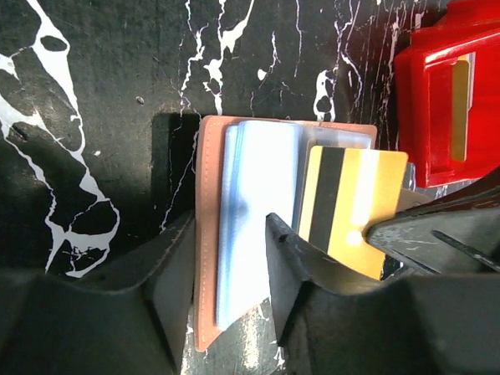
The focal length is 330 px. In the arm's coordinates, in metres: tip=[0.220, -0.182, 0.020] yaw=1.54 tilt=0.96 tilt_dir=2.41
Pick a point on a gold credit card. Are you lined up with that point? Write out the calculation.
Gold credit card: at (352, 184)
Spot straight below the gripper: (229, 219)
Error right in the picture ≈ 0.072 m
Error up in the picture ≈ 0.010 m
Picture right, in the arm's axes = (cos(yaw), sin(yaw)) = (cos(1.54), sin(1.54)) = (0.031, 1.000)
Picture up, in the arm's axes = (-sin(yaw), cos(yaw)) = (-1.000, 0.031)
Move = error right * picture right + error up * picture up = 0.072 * (0.031, 1.000) + 0.010 * (-1.000, 0.031) = (-0.008, 0.072) m
Goal = tip + move = (0.220, -0.182) + (-0.008, 0.072) = (0.212, -0.110) m
Distance to move = sqrt((-0.008)^2 + 0.072^2) = 0.072 m
Lined up (within 0.02 m)? 0.072 >= 0.02, so no
